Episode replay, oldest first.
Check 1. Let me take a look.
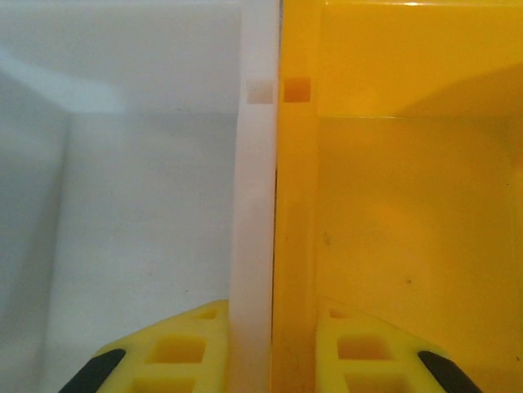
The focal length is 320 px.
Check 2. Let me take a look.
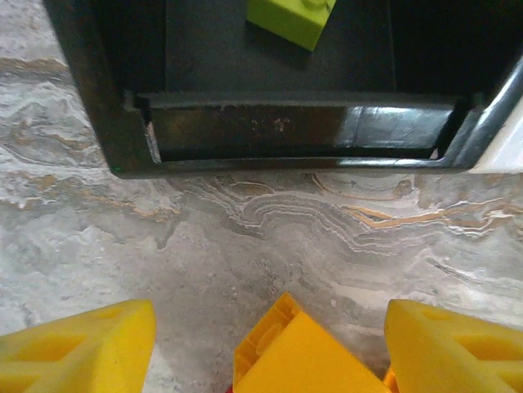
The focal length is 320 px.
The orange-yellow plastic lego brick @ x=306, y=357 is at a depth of 9.7 centimetres.
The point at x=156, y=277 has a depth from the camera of 12.5 centimetres.
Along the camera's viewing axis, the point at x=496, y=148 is 10.2 centimetres out.
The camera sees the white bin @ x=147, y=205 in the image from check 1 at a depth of 16.1 centimetres.
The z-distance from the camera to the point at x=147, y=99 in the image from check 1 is 15.6 centimetres.
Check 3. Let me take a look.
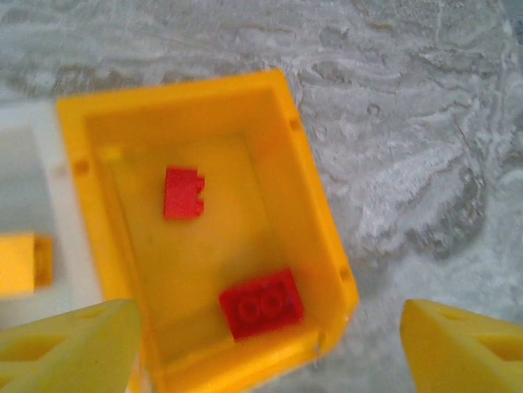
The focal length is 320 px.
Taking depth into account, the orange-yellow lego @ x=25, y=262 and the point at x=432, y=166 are 32.7 centimetres apart.
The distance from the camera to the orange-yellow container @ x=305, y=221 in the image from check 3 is 19.0 centimetres.
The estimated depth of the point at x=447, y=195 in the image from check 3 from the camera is 30.7 centimetres.
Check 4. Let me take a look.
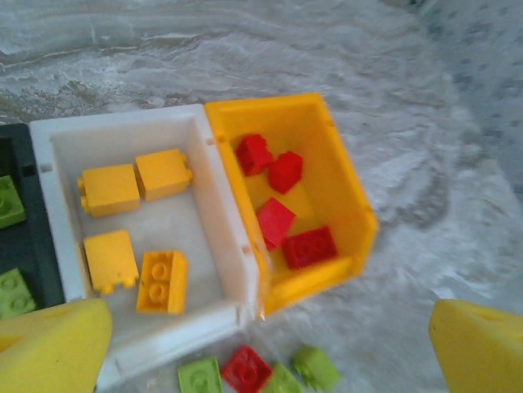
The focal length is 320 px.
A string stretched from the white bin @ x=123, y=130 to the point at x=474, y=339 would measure 24.3 centimetres.
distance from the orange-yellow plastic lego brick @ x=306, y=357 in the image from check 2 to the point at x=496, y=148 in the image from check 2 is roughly 8.9 centimetres
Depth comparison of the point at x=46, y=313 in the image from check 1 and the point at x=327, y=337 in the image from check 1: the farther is the point at x=46, y=313 in the image from check 1.
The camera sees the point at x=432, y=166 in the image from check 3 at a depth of 30.7 centimetres.
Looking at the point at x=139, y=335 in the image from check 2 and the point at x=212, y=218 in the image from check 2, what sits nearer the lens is the point at x=139, y=335 in the image from check 2.
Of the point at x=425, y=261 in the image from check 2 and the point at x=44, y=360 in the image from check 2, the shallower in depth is the point at x=44, y=360 in the image from check 2.
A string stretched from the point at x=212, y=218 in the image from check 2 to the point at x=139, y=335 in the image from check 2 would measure 5.5 centimetres.
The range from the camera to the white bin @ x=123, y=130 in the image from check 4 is 24.0 centimetres.
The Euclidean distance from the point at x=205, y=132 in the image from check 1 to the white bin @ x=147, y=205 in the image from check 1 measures 4.7 centimetres.
